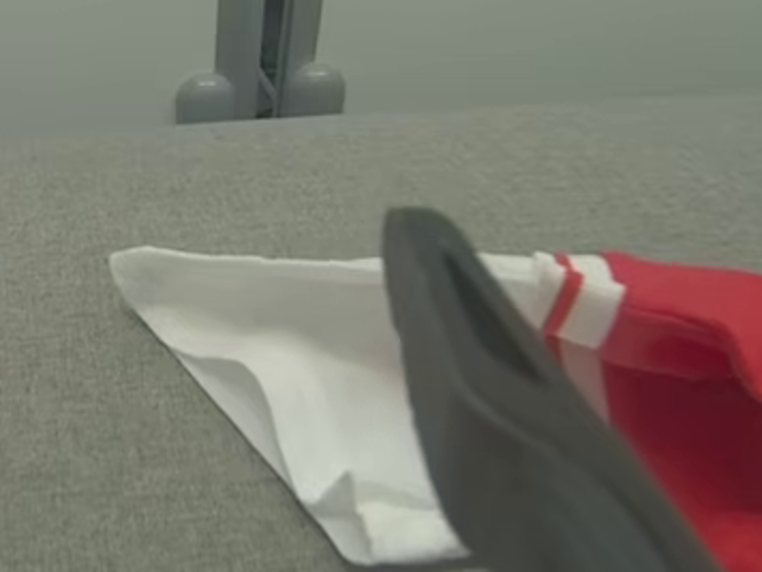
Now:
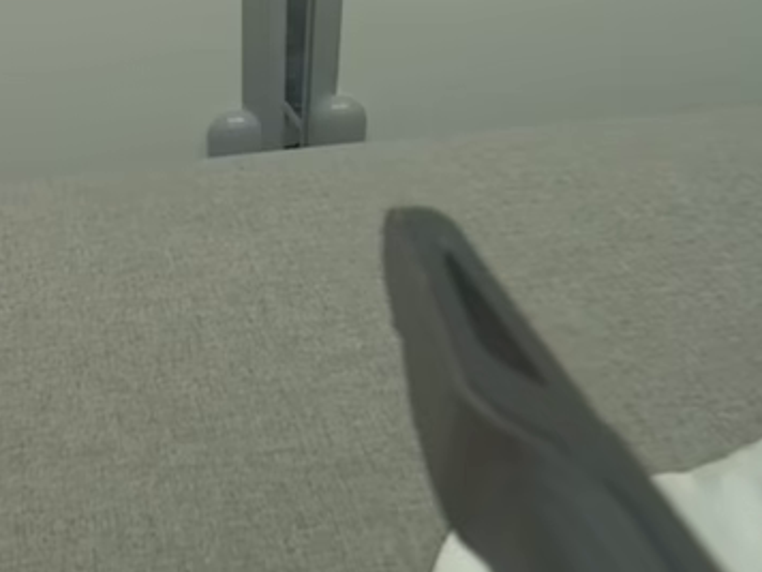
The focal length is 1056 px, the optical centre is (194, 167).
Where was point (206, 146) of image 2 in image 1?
[175, 111]
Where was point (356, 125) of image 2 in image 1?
[334, 93]
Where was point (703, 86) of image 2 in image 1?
[694, 72]
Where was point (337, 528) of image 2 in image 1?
out of view
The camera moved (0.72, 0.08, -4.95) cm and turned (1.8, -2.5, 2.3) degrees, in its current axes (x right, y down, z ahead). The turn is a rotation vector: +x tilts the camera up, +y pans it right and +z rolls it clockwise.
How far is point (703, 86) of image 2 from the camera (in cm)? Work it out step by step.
Match in image 1: (694, 72)
Lens distortion: small
Corrected for the turn = (694, 72) rotated by (-1.8, 2.5, -2.3) degrees = (747, 82)
Disparity in x = 747 - 703 = 44 px
Pixels from centre = 747 - 194 = 553 px
Depth = (focal length × move right - pixels from centre × move ahead) / disparity = (1056 × 0.72 - 553 × (-4.95)) / 44 = (760.32 - (-2737.35)) / 44 = 3497.67 / 44 = 79.5 cm
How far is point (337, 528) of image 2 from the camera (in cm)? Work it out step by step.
Match in image 1: out of view, so can't triangulate
Depth by eye ≈ 26.7 cm
